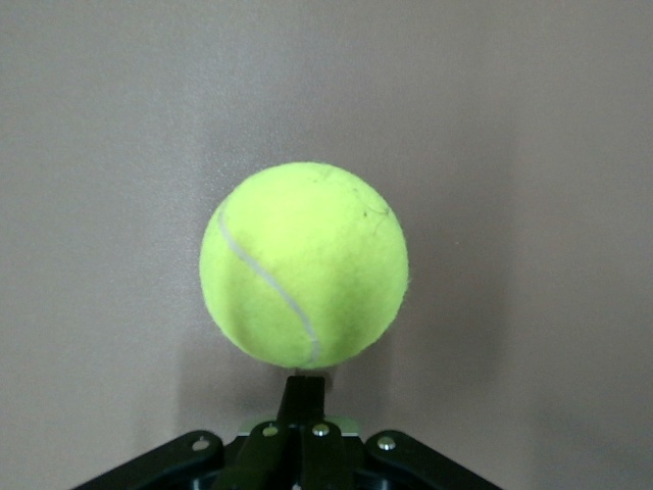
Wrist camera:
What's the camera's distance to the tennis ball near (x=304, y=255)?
around 105 mm
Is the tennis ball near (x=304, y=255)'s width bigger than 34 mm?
yes
